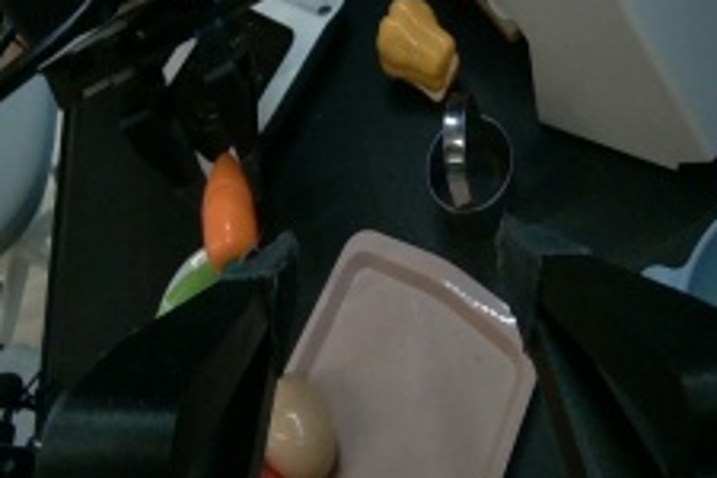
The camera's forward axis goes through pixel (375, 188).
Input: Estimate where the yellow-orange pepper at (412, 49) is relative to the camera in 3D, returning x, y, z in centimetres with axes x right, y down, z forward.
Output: (2.8, -7.8, 37.6)
